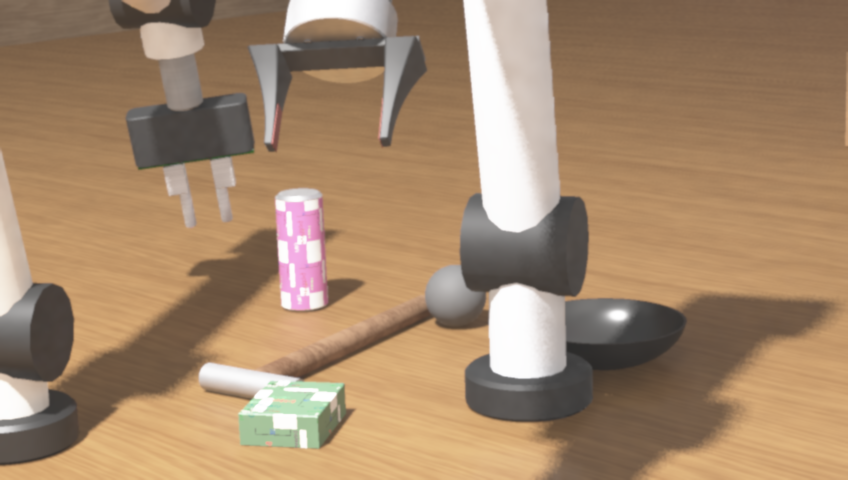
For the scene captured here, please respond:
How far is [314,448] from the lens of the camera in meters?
1.40

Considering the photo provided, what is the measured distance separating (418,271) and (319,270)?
0.20m

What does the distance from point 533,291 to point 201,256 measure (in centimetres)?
76.8

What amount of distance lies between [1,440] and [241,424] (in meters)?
0.20

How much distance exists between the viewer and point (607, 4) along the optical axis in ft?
17.39

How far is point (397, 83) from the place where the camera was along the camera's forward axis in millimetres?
996

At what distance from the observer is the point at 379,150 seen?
2.81 m

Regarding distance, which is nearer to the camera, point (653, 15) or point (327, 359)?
point (327, 359)

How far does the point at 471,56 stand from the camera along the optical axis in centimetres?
137.7

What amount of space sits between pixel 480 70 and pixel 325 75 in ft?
1.10

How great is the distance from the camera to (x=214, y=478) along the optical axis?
4.390 ft

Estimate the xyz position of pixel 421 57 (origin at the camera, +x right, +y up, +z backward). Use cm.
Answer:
(-0.2, 11.5, -101.5)

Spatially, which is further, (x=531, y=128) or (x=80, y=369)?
(x=80, y=369)

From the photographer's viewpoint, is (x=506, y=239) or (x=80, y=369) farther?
(x=80, y=369)

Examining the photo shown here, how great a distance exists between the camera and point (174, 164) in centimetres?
184.8

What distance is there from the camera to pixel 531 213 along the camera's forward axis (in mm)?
1411

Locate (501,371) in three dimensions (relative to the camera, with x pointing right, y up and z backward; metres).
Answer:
(0.071, -0.120, -1.465)
